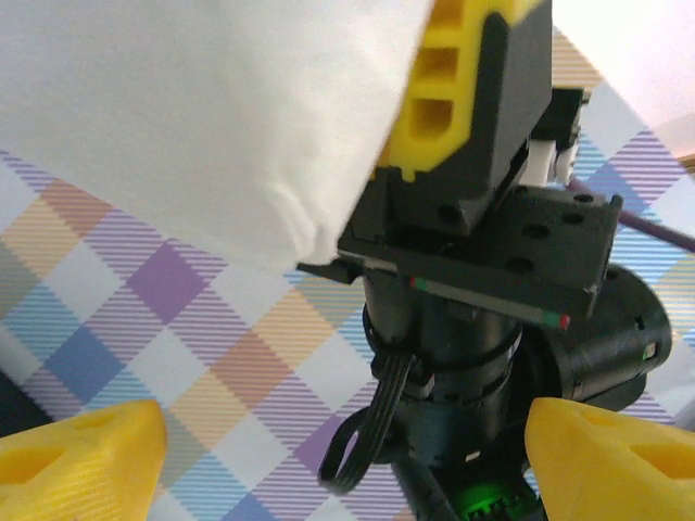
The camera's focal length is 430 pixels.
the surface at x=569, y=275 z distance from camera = 0.098 meters
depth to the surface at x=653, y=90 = 1.877 meters
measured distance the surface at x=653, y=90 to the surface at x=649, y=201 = 1.740 meters
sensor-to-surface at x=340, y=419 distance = 0.624 meters
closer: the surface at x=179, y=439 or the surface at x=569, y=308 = the surface at x=569, y=308
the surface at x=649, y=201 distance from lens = 0.590 meters
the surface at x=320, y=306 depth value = 0.616 meters
